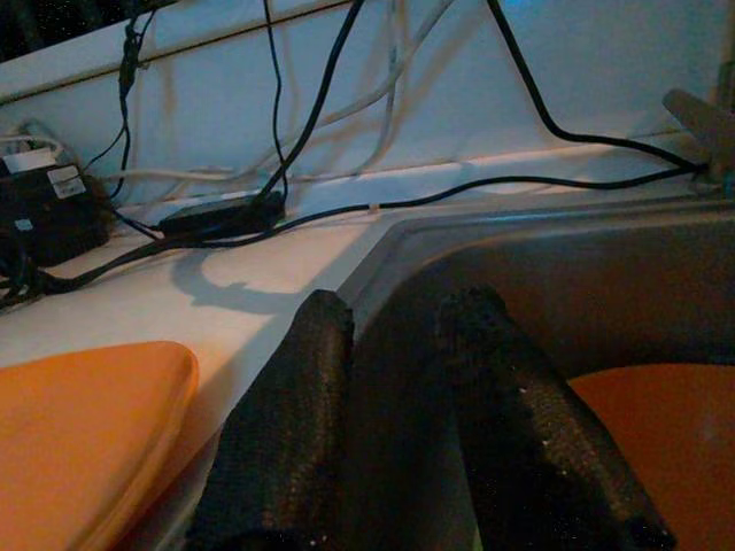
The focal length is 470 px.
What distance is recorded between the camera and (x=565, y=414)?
2.46 inches

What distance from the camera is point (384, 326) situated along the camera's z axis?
284 mm

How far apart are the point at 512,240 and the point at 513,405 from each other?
1.022ft

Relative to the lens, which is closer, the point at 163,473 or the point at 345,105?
the point at 163,473

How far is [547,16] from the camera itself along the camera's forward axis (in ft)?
1.223

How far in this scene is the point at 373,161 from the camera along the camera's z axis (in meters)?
0.482

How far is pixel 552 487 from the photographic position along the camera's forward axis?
2.29 inches

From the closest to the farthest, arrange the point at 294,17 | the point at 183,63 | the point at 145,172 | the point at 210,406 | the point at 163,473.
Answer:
the point at 163,473, the point at 210,406, the point at 294,17, the point at 183,63, the point at 145,172

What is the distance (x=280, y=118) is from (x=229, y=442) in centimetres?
47.1

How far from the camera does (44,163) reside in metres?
0.547

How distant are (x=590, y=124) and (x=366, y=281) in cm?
25.3

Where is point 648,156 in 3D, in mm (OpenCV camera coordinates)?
(237, -96, 382)

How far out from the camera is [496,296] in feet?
0.317

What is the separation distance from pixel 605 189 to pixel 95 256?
1.818 ft

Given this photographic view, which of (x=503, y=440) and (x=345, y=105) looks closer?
(x=503, y=440)

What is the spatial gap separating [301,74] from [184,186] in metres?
0.221

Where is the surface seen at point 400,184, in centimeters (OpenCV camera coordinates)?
(3.4, -8.9, 47.2)

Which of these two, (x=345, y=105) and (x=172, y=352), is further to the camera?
(x=345, y=105)

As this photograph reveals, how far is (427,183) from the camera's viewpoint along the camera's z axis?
0.462 meters

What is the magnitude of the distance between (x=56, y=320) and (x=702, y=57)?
562mm

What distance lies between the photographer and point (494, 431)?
0.070 m

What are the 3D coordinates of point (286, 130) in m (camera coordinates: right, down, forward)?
(-0.088, -0.152, 0.494)

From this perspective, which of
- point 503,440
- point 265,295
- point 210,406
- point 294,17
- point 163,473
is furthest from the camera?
point 294,17
